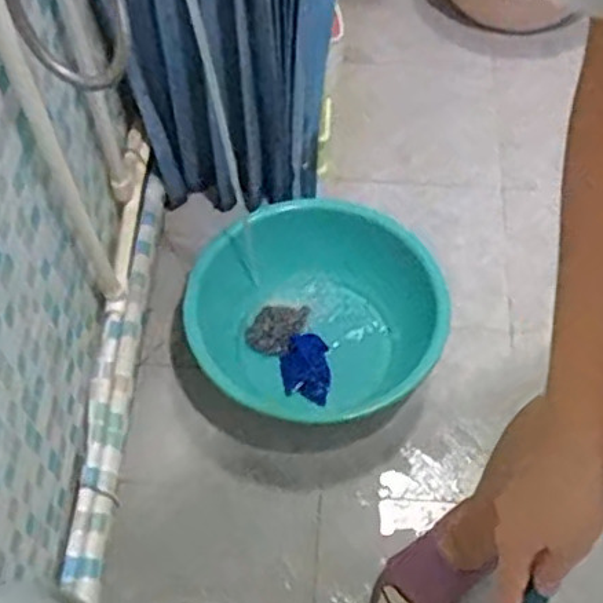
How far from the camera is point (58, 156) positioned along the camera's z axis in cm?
104.5

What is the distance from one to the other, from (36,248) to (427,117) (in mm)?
881

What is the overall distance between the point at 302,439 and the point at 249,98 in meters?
0.523

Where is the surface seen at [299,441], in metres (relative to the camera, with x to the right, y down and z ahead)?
(-0.003, 0.219, 1.259)

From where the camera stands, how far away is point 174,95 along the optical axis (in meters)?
1.312

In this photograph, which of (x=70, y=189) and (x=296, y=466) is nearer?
(x=70, y=189)

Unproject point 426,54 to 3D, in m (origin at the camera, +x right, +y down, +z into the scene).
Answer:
(0.252, -0.495, 1.681)

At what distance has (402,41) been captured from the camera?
5.540ft

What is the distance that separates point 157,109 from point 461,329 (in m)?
0.603

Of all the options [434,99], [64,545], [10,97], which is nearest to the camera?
[10,97]

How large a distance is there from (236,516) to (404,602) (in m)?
0.281

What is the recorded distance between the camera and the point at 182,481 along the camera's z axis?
122.0 centimetres

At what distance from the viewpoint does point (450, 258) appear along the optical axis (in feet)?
4.701

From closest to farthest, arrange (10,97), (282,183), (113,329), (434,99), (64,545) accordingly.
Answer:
(10,97), (64,545), (113,329), (282,183), (434,99)

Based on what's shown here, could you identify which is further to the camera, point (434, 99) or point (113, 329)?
point (434, 99)

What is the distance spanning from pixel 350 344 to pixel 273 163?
316 millimetres

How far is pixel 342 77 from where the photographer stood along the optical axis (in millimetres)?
1594

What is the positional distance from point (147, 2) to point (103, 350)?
0.481m

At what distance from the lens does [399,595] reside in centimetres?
105.4

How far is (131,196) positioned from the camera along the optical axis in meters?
1.292

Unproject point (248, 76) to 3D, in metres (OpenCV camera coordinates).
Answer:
(-0.076, -0.326, 1.222)

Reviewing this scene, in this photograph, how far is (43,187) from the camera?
39.28 inches
